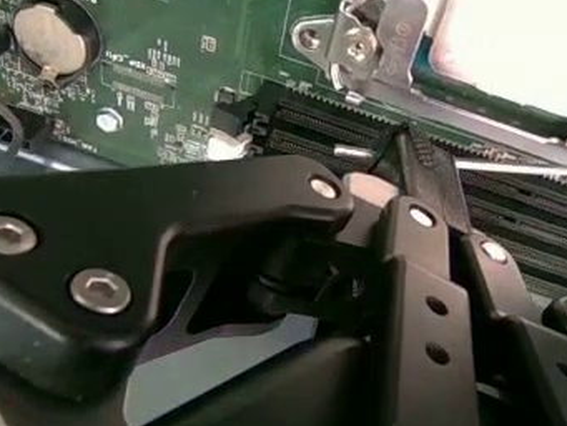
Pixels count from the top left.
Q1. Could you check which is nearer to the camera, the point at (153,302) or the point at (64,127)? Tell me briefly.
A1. the point at (153,302)

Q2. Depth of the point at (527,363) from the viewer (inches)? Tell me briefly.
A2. Around 3.7 in.

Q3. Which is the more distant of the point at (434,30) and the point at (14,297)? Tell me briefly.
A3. That's the point at (434,30).

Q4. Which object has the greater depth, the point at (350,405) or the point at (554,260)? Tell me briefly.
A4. The point at (554,260).

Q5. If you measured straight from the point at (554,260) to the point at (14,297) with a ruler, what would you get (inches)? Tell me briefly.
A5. The distance is about 6.1 in.

